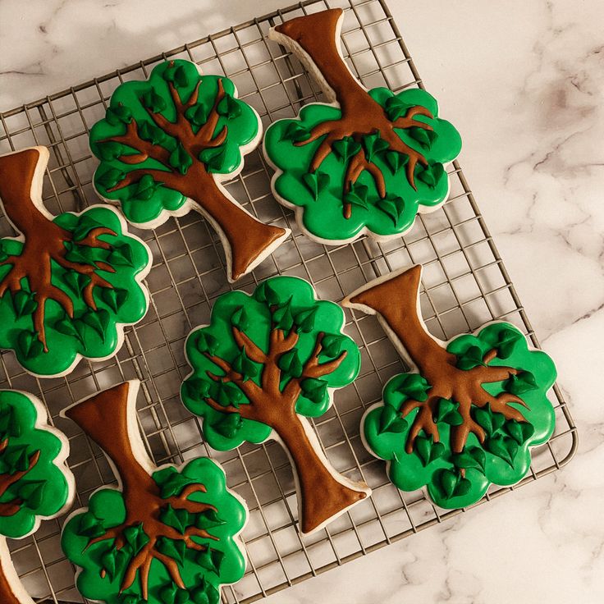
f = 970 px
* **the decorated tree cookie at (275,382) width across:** 0.07 meters
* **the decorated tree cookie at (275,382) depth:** 0.39 meters
